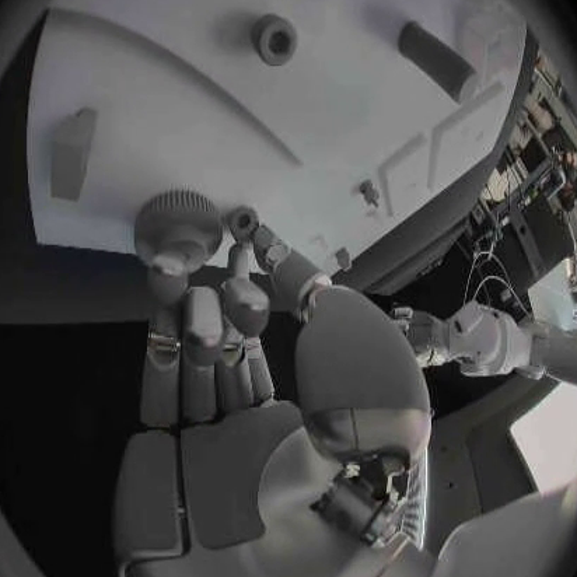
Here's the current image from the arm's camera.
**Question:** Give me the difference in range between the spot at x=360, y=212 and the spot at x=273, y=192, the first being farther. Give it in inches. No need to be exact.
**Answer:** 3 in.

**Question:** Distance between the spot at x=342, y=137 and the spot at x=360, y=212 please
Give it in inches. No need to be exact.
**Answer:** 5 in.

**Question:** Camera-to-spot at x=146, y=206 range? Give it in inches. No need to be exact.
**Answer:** 3 in.

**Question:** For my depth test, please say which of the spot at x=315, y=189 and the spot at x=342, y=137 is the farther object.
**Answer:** The spot at x=315, y=189.

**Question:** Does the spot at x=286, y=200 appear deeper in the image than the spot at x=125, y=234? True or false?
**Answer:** True.

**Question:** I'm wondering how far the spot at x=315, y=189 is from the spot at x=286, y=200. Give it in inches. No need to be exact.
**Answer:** 1 in.

